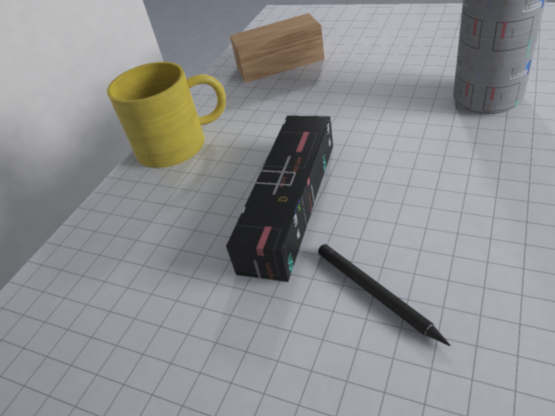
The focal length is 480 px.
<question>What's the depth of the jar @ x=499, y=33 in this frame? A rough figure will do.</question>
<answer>44 cm</answer>
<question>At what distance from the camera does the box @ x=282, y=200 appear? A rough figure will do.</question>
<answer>40 cm</answer>
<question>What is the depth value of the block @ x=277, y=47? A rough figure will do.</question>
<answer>63 cm</answer>
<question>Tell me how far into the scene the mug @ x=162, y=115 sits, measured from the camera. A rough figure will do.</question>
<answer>49 cm</answer>
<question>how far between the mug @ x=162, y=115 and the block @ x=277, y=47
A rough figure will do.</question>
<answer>21 cm</answer>
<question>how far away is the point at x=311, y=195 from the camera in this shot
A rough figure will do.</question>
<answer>44 cm</answer>
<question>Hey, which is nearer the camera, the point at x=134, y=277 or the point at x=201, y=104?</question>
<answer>the point at x=134, y=277</answer>
